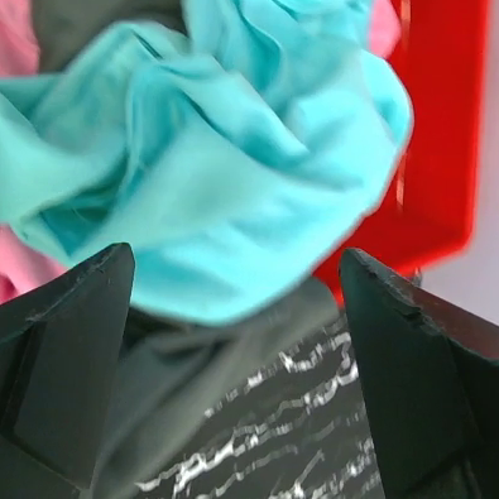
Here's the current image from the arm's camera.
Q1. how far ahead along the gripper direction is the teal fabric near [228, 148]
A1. Around 3.2 in

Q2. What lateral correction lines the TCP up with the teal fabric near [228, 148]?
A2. Left by 0.2 in

